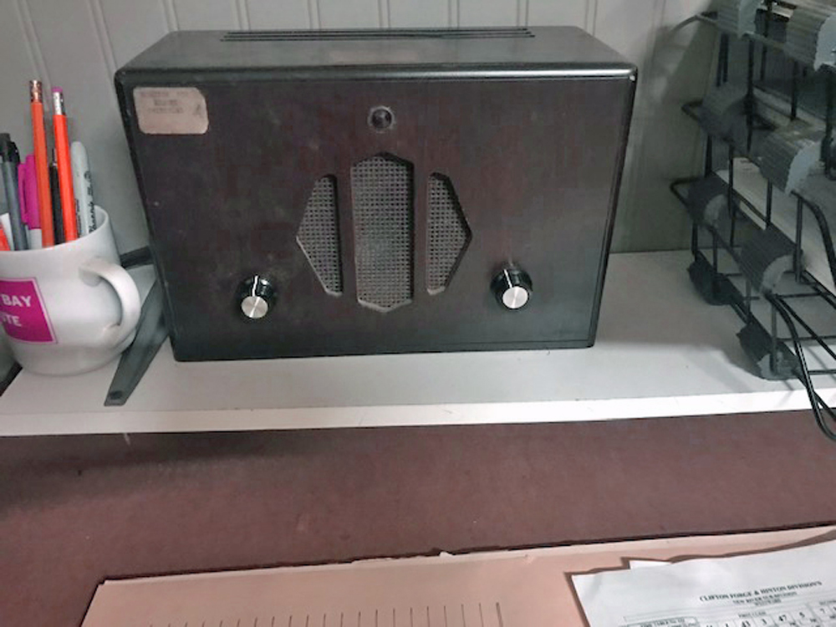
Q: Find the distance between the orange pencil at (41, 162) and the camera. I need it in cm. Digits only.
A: 77.2
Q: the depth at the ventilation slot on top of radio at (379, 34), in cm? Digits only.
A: 81.6
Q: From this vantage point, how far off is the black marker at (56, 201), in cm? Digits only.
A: 78.7
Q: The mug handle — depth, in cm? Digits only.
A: 77.4
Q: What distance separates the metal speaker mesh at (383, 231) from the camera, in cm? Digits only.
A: 75.8
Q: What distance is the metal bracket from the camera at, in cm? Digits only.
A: 81.1
